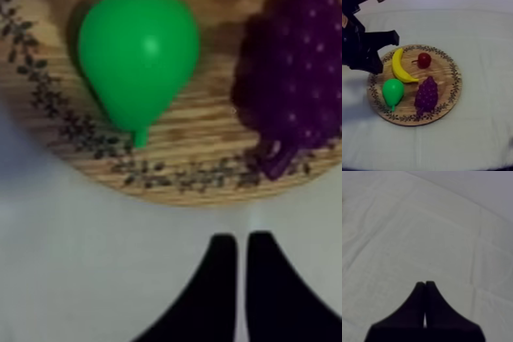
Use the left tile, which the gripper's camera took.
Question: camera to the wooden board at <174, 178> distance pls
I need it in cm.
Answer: 35.5 cm

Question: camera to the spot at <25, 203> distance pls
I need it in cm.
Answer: 34.0 cm

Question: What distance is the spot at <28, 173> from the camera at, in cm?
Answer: 33.6 cm

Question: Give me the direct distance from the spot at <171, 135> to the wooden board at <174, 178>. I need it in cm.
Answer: 3.0 cm

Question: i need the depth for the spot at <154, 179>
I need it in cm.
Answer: 35.2 cm

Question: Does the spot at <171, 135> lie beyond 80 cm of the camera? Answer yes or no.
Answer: No

